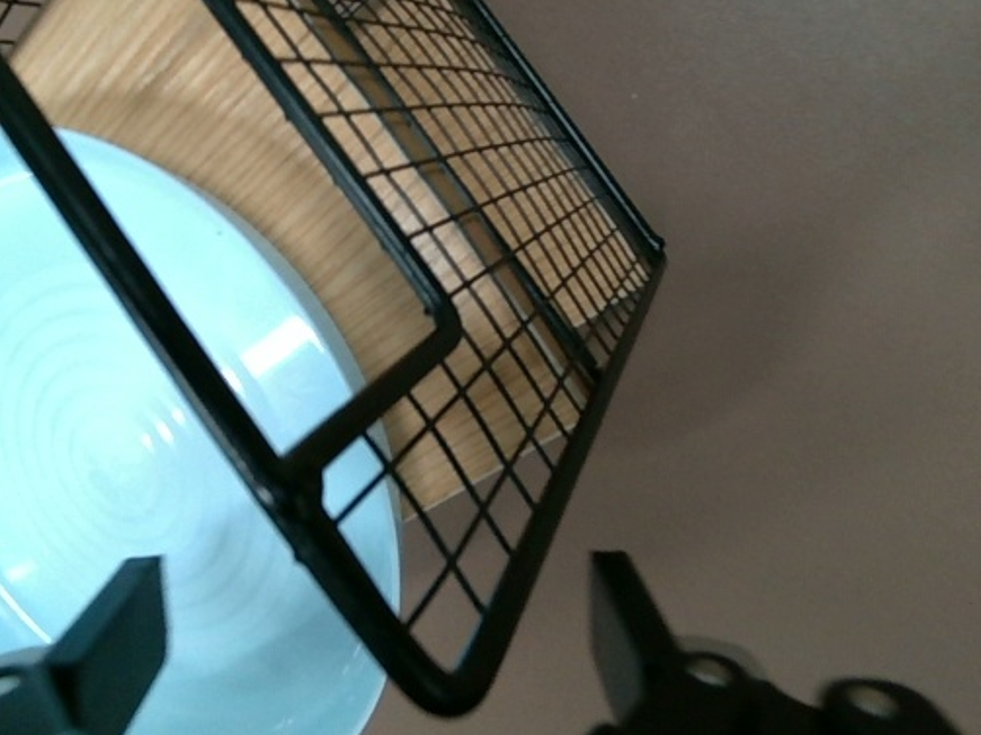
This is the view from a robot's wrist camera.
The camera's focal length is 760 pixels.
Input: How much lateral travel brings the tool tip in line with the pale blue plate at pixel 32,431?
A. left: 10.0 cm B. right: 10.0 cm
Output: A
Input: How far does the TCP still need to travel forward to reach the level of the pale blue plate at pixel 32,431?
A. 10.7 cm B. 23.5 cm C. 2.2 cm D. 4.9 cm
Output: D
